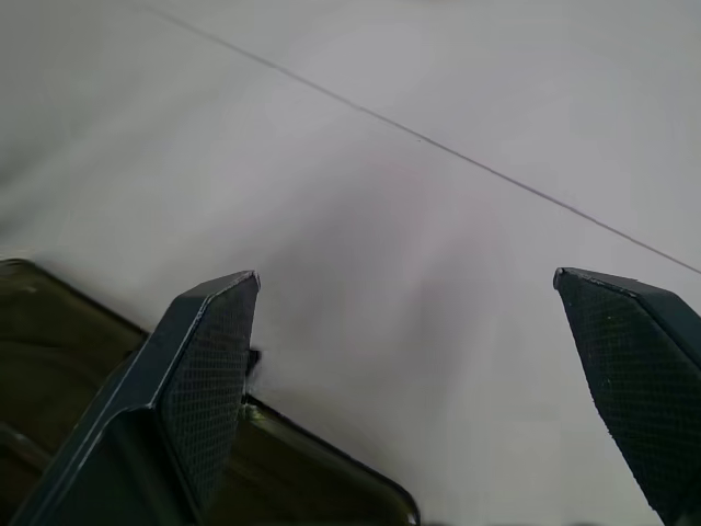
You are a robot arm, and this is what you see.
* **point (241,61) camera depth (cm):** 30.3
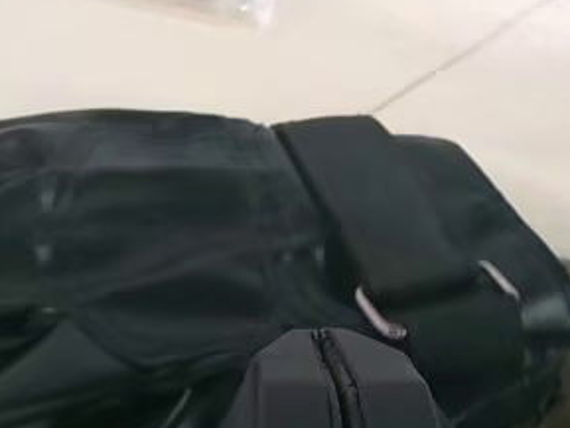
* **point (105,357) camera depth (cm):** 17.2
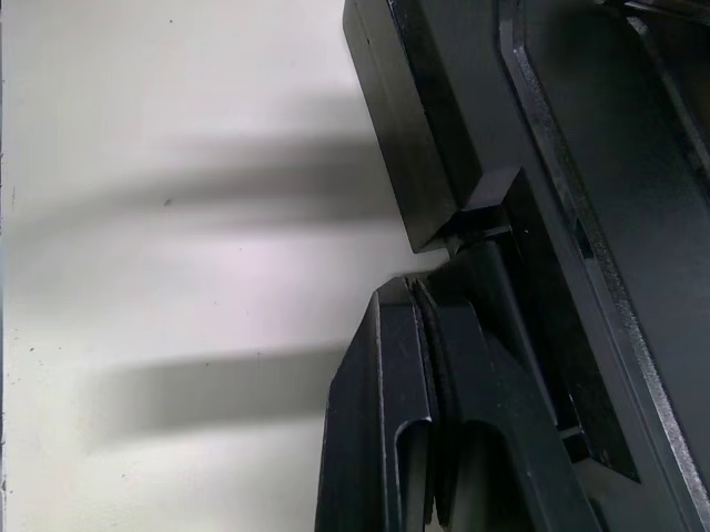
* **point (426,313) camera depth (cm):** 7.9
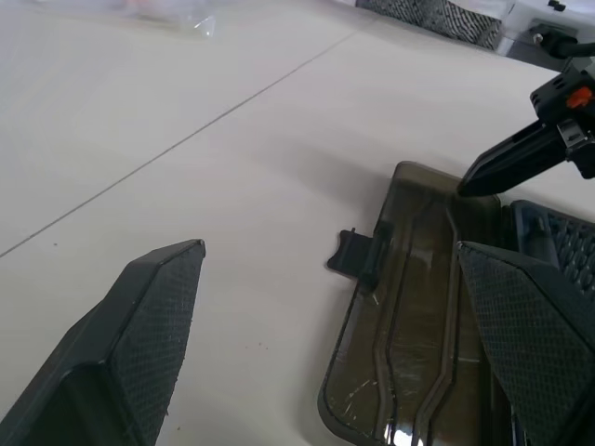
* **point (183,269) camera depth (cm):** 8.6
